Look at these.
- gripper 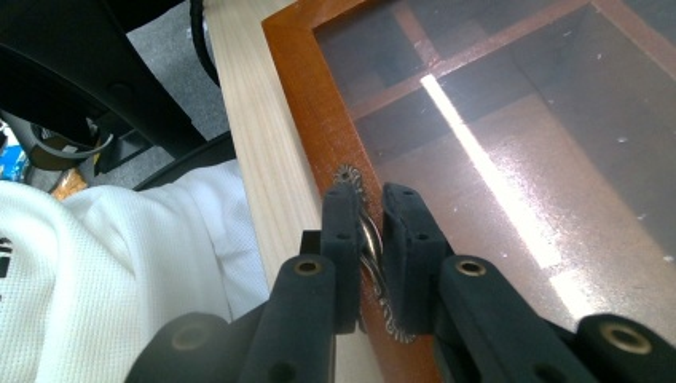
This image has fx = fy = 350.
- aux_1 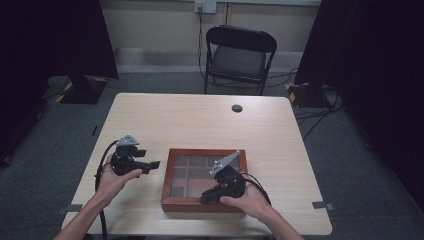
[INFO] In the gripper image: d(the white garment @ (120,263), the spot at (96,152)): 150.8 centimeters
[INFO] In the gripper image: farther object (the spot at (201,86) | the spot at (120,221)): The spot at (201,86)
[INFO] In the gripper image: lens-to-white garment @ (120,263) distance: 25.9 centimeters
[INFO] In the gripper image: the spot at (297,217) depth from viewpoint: 20.2 centimeters
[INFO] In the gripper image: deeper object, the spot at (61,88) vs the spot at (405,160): The spot at (61,88)
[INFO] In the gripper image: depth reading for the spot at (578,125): 16.5 centimeters
